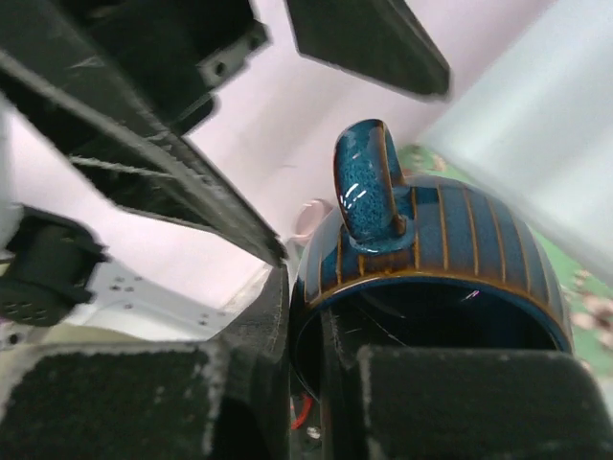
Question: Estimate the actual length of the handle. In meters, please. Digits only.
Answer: 0.032

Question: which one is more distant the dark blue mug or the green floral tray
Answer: green floral tray

